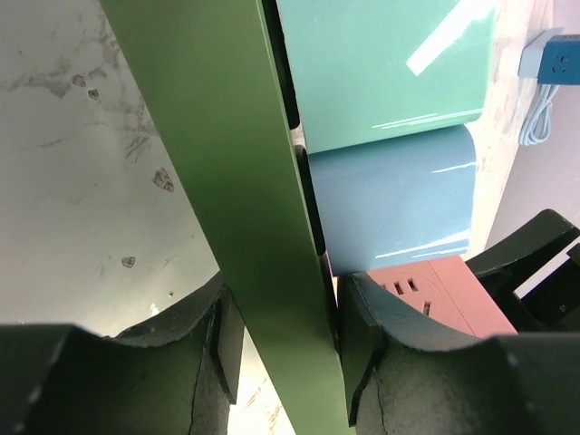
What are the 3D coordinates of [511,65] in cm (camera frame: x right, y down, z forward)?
(31.3, -22.1, 50.7)

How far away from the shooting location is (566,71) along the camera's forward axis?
20.13 inches

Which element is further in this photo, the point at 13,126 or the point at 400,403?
the point at 13,126

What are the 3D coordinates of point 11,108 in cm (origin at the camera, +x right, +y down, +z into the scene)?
(-7.8, -3.0, 9.6)

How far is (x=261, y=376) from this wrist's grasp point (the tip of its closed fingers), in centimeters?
11.5

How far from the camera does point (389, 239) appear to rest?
10.8 cm

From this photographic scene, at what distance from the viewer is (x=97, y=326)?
0.434ft

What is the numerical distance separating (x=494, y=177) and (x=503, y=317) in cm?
56.7

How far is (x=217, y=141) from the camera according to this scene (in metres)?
0.083

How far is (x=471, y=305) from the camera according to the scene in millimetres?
143

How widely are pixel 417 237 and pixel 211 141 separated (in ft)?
0.217

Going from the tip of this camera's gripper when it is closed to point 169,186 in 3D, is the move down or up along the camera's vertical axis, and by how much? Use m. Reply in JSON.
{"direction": "up", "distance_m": 0.032}

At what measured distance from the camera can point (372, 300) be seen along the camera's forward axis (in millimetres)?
95

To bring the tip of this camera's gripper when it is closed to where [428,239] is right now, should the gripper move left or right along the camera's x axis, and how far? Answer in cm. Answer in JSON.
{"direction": "right", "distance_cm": 4.2}

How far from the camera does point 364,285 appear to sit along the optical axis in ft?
0.352

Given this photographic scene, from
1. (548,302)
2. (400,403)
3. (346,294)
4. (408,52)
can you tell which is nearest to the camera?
(400,403)

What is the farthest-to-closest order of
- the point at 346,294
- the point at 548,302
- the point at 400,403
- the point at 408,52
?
the point at 548,302 → the point at 346,294 → the point at 408,52 → the point at 400,403

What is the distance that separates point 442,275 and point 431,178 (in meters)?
0.075

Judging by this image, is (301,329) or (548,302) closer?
(301,329)

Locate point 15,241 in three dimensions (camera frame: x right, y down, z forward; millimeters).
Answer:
(-84, 7, 105)

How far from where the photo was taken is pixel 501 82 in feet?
1.593

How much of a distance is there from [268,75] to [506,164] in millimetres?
729

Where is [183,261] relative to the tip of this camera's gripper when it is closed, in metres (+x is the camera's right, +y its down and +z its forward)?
(-0.047, 0.000, 0.006)

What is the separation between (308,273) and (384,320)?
31 mm

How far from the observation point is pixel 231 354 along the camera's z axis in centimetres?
10.3

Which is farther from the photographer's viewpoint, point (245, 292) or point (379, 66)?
point (245, 292)

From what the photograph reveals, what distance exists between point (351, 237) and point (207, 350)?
5.2cm
